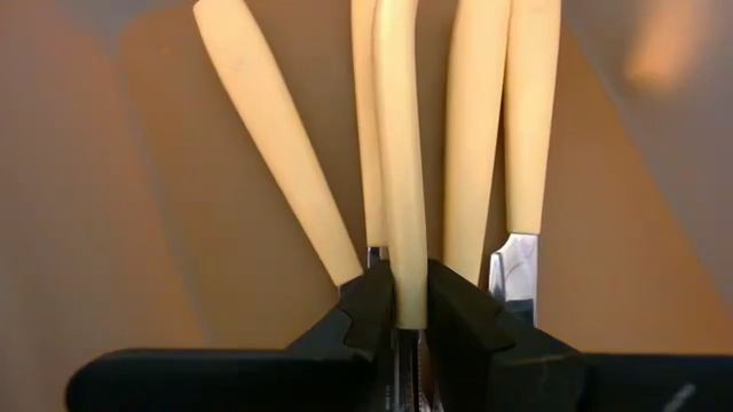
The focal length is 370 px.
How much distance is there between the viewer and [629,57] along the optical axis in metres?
0.14

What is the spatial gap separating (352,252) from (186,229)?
0.176ft

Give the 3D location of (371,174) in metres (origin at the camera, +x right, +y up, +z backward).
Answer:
(0.001, 0.011, -0.114)

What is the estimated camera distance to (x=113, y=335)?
0.11m

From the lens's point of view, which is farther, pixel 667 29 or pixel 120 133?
pixel 667 29

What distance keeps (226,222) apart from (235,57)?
5.1 centimetres

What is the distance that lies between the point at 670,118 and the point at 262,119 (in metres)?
0.15

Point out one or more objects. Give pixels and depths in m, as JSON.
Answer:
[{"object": "yellow handle", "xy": [400, 172], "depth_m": 0.096}]

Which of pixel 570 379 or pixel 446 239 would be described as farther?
pixel 446 239

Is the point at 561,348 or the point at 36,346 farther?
the point at 36,346

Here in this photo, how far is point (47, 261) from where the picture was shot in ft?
0.39

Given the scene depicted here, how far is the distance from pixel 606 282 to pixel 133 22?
0.632 ft

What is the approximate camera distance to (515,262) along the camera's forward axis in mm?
121

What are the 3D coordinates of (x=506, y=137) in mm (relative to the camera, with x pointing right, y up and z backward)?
(46, 24, -124)

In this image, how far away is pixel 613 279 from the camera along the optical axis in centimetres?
12.9

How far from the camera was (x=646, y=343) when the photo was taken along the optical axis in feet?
0.41

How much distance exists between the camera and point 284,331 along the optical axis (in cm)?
11.3

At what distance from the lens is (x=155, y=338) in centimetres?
11.3
